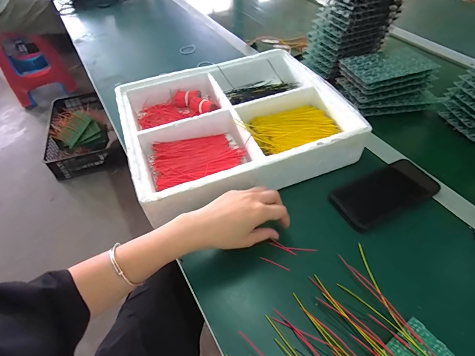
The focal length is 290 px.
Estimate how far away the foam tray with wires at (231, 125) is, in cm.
54.1
